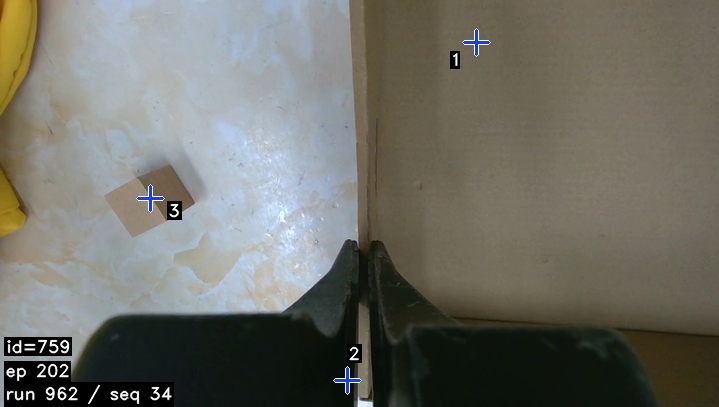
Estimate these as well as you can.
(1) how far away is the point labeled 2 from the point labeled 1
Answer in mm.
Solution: 150 millimeters
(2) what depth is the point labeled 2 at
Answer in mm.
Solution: 53 millimeters
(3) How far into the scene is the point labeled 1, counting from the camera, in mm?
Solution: 157 millimeters
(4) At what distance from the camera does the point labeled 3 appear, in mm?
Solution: 177 millimeters
